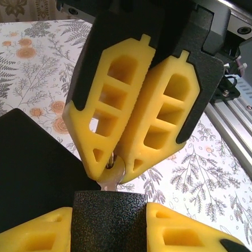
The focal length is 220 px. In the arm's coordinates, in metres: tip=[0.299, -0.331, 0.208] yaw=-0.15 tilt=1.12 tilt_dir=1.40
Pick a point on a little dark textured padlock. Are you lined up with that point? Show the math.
Little dark textured padlock: pixel (110, 212)
Spot straight below the gripper: (107, 216)
Gap right in the image ≈ 0.001 m
Gap up in the image ≈ -0.001 m
Image right, in the arm's axes = (cos(yaw), sin(yaw)) = (cos(-0.15), sin(-0.15)) = (0.989, -0.149)
Image up, in the arm's axes = (-sin(yaw), cos(yaw)) = (0.149, 0.989)
Move = gap right × image right + gap up × image up = 0.001 × (0.989, -0.149) + (-0.001) × (0.149, 0.989) = (0.001, -0.001) m
Target = tip + move = (0.299, -0.331) + (0.001, -0.001) = (0.300, -0.332) m
Length of the move = √(0.001² + (-0.001)²) = 0.001 m
Lined up (within 0.02 m)? 0.001 < 0.02, so yes
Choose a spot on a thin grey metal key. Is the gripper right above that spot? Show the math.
Thin grey metal key: pixel (112, 177)
Spot straight below the gripper: (107, 216)
Gap right in the image ≈ 0.003 m
Gap up in the image ≈ 0.018 m
Image right, in the arm's axes = (cos(yaw), sin(yaw)) = (cos(-0.15), sin(-0.15)) = (0.989, -0.149)
Image up, in the arm's axes = (-sin(yaw), cos(yaw)) = (0.149, 0.989)
Move = gap right × image right + gap up × image up = 0.003 × (0.989, -0.149) + 0.018 × (0.149, 0.989) = (0.006, 0.017) m
Target = tip + move = (0.299, -0.331) + (0.006, 0.017) = (0.305, -0.314) m
Length of the move = √(0.006² + 0.017²) = 0.018 m
Lined up (within 0.02 m)? 0.018 < 0.02, so yes
